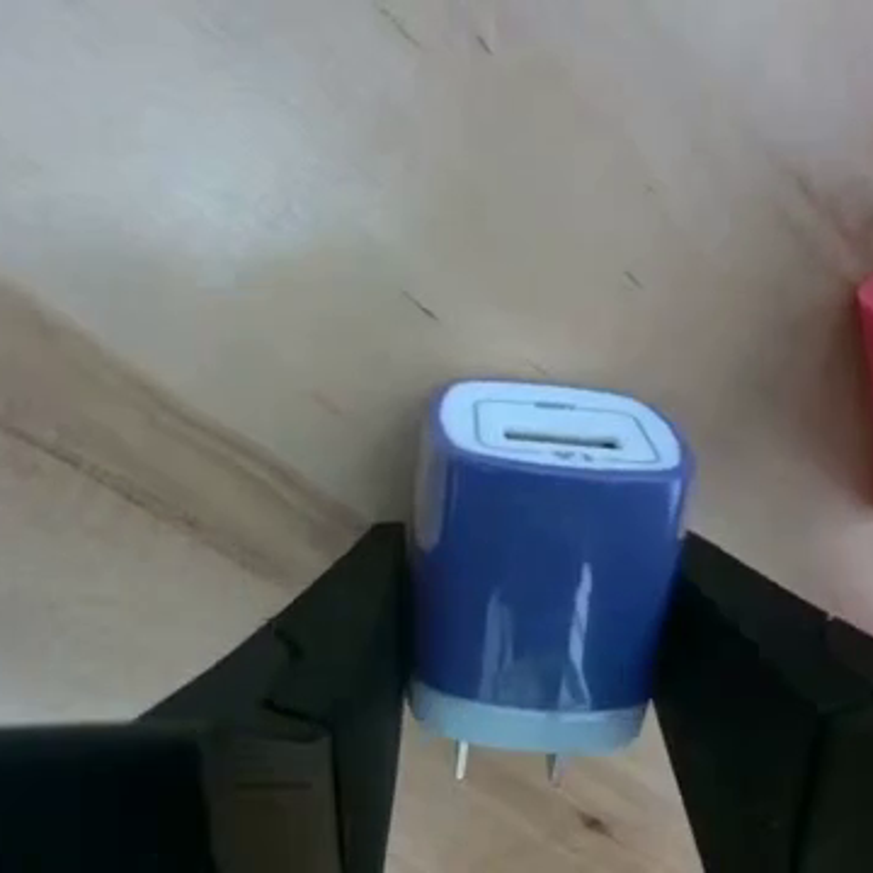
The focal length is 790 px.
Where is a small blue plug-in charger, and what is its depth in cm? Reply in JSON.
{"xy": [556, 464], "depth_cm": 7.9}
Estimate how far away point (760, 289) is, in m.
0.100
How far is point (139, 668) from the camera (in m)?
0.111
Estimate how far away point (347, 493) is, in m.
0.104
